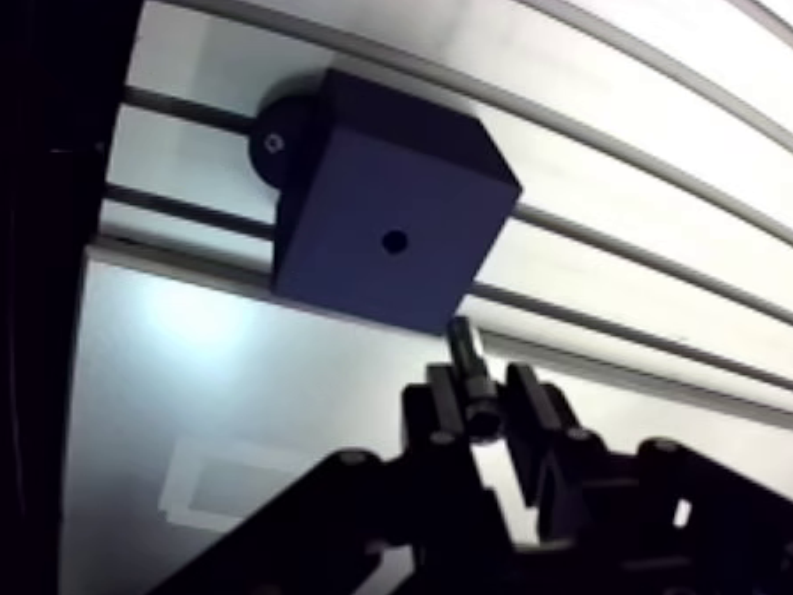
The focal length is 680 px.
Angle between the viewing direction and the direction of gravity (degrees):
36
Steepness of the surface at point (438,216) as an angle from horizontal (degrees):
1
